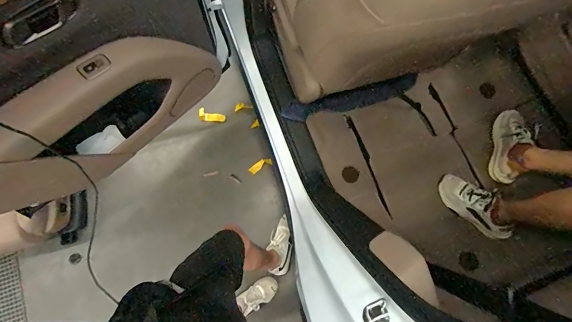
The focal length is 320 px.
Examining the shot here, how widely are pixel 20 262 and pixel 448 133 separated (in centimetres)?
179.8

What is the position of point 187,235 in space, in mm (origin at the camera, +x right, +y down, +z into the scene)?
(-448, 341, 1467)

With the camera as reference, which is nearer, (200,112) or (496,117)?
(496,117)

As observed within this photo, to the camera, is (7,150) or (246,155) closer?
(7,150)

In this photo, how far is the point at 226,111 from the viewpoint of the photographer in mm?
1548

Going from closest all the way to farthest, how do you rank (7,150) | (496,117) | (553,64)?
(7,150), (553,64), (496,117)

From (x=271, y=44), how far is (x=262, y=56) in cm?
5.9

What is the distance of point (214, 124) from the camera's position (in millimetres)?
1539

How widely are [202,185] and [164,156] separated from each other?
0.215 meters

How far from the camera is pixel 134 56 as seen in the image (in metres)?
0.737

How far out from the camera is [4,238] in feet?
3.869

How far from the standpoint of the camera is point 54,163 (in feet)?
2.488

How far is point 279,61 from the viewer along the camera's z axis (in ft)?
3.678

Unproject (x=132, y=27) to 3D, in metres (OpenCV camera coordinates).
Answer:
(-0.347, -0.303, 0.730)

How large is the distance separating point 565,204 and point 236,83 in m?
1.262

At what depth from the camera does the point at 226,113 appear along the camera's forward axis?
60.92 inches

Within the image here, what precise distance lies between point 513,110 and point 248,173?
3.495 feet

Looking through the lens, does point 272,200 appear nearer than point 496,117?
No

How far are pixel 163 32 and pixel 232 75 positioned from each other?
0.709m

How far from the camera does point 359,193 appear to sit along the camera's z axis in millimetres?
1177

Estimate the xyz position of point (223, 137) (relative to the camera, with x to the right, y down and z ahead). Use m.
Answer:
(-0.296, -0.113, 1.527)

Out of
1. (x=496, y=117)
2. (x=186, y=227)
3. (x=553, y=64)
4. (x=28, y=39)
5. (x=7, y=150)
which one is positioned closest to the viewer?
(x=28, y=39)

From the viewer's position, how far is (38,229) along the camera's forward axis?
1.241 metres
